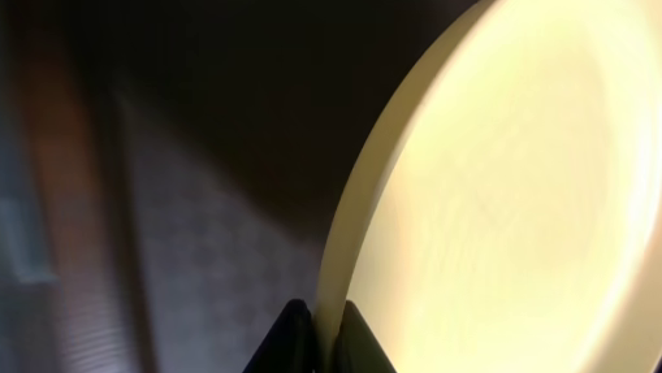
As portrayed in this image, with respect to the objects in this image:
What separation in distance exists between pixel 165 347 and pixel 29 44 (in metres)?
0.16

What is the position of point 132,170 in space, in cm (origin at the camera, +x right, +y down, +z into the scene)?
(-9.7, -0.8, 20.2)

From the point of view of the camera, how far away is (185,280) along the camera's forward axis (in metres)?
0.21

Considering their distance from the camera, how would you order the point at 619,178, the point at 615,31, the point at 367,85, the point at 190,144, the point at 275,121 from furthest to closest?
the point at 367,85 → the point at 275,121 → the point at 190,144 → the point at 619,178 → the point at 615,31

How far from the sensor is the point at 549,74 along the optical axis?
12.9cm

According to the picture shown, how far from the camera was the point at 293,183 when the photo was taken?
0.24m

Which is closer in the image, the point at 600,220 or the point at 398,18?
the point at 600,220

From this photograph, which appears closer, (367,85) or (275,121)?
(275,121)

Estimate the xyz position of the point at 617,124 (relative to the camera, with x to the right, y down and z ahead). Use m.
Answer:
(0.101, -0.022, 0.151)

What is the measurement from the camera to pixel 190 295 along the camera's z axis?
21.6cm

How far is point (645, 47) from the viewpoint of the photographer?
0.14 m

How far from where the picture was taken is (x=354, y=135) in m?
0.27

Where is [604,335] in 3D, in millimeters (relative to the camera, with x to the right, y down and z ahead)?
(111, 61, 176)

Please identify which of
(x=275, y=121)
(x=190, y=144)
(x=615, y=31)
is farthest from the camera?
(x=275, y=121)

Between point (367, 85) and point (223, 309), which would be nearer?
point (223, 309)

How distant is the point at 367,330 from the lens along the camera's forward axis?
3.05 inches

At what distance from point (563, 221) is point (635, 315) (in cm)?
5.8

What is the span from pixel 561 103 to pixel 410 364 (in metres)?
0.10

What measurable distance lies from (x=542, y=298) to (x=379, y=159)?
111mm

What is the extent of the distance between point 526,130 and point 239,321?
0.17m

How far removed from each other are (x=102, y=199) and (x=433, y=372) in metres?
0.16

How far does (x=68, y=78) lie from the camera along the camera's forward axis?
0.615ft

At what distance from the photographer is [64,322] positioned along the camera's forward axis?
18.8 cm
